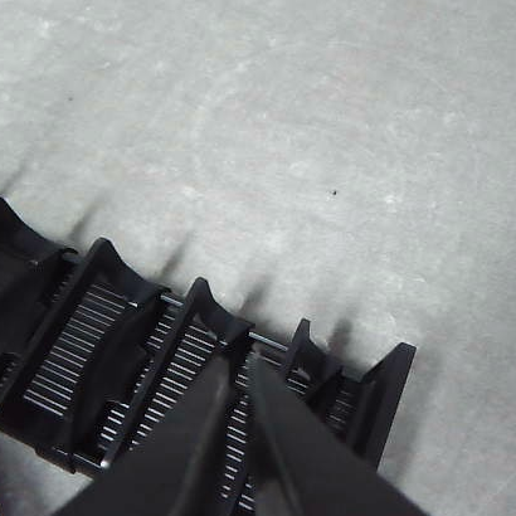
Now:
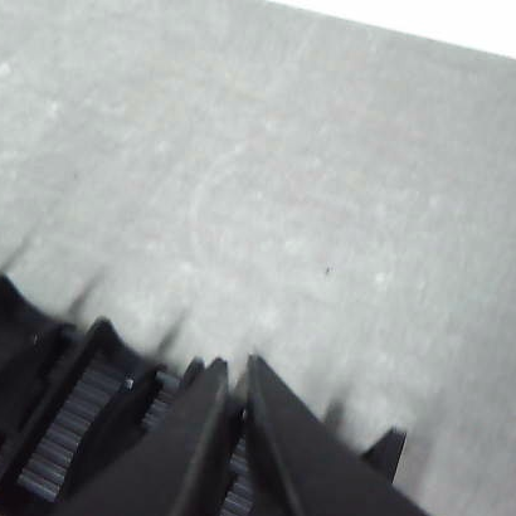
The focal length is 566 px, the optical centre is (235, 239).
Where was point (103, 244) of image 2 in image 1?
[102, 168]
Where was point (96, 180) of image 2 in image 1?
[92, 102]
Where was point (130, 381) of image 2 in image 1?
[133, 305]
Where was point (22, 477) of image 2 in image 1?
[26, 398]
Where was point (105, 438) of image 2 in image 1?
[110, 359]
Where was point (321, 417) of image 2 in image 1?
[327, 340]
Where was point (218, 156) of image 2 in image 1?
[220, 75]
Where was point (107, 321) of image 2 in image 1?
[108, 245]
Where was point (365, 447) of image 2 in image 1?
[373, 363]
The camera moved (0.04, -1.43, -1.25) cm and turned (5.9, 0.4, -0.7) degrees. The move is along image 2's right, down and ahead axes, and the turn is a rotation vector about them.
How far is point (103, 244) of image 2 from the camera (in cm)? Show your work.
Match in image 1: (102, 168)
Lens distortion: small
Without the rotation = (102, 168) rotated by (-5.9, -0.4, 0.7) degrees = (99, 225)
Parallax in y = 225 - 244 = -19 px
Pixels from centre = 225 - 239 = -14 px
Depth = (focal length × move down - pixels from centre × move ahead) / parallax = (566 × (-1.43) - (-14) × (-1.25)) / (-19) = (-809.38 - 17.5) / (-19) = -826.88 / (-19) = 43.5 cm
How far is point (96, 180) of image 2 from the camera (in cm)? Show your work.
Match in image 1: (92, 102)
Lens distortion: small
Without the rotation = (92, 102) rotated by (-5.9, -0.4, 0.7) degrees = (92, 161)
Parallax in y = 161 - 180 = -19 px
Pixels from centre = 161 - 239 = -78 px
Depth = (focal length × move down - pixels from centre × move ahead) / parallax = (566 × (-1.43) - (-78) × (-1.25)) / (-19) = (-809.38 - 97.5) / (-19) = -906.88 / (-19) = 47.7 cm
